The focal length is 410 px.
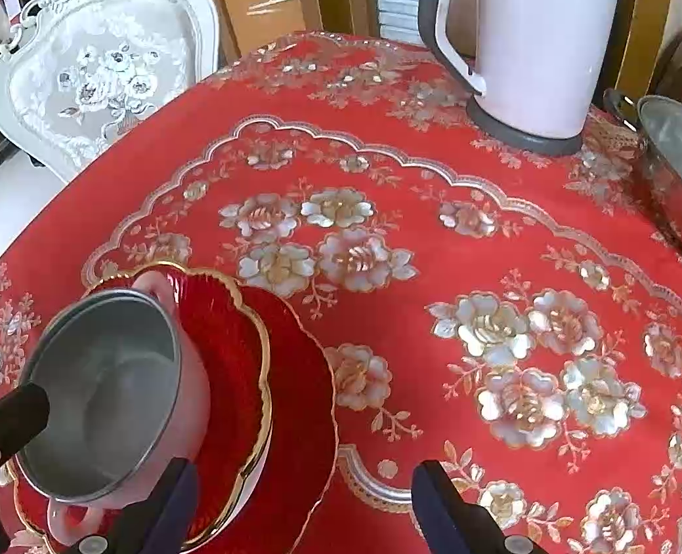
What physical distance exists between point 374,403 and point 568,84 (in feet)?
1.147

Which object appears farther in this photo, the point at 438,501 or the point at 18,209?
the point at 18,209

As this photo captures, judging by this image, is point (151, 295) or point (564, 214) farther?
point (564, 214)

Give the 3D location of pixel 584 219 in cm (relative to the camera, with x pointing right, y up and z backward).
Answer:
(22.2, 6.3, -32.2)

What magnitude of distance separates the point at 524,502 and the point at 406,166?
0.293 meters

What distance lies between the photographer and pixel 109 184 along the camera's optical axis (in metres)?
0.413

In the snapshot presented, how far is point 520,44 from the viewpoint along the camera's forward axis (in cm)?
30.7

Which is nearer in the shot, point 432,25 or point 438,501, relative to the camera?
point 438,501

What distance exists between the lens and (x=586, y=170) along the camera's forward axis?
14.37 inches

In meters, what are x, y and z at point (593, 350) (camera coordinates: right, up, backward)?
(0.184, -0.043, -0.248)

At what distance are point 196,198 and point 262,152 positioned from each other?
85 millimetres

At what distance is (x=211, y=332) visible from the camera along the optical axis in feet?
0.586

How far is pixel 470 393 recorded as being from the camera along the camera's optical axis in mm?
238

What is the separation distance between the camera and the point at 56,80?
584 millimetres

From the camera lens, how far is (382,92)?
46.1 centimetres

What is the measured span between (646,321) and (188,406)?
329 millimetres

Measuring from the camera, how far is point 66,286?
32.4cm

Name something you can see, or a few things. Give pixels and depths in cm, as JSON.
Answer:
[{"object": "bowl", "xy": [108, 395], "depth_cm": 17.9}]
